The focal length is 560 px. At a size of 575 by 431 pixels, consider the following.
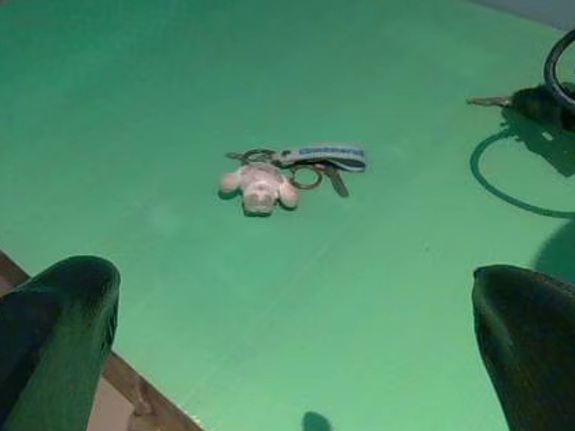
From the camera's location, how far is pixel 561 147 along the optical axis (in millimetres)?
408

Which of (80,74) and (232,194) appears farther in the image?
(80,74)

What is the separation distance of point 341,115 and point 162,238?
0.166 meters

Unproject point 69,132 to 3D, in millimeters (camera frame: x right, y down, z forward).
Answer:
(-162, -61, 408)

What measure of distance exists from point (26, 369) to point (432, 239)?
0.314 m

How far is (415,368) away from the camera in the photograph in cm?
29.7

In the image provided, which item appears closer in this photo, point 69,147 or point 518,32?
point 69,147

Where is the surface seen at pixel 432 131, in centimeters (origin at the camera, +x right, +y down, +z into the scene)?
(10.5, -6.0, 41.6)

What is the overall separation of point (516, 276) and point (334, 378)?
0.693ft

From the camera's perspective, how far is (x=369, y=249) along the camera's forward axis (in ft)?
1.132

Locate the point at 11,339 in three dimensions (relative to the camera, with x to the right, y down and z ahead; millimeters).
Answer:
(-34, 15, 66)

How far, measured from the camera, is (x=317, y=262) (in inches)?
13.29

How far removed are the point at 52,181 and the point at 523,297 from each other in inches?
13.76

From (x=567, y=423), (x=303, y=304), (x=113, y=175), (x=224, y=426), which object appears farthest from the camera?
(x=113, y=175)

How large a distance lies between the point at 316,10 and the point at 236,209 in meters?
0.248

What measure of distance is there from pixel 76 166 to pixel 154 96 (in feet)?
0.292

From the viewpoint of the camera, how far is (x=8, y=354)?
6.3 centimetres

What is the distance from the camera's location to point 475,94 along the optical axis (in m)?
0.444

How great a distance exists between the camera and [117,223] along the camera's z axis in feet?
1.157

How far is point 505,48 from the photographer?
0.483 meters

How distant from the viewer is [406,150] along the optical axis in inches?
15.84

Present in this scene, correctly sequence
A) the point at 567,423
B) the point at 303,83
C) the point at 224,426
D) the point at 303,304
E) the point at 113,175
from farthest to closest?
1. the point at 303,83
2. the point at 113,175
3. the point at 303,304
4. the point at 224,426
5. the point at 567,423

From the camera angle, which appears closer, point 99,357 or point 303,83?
point 99,357
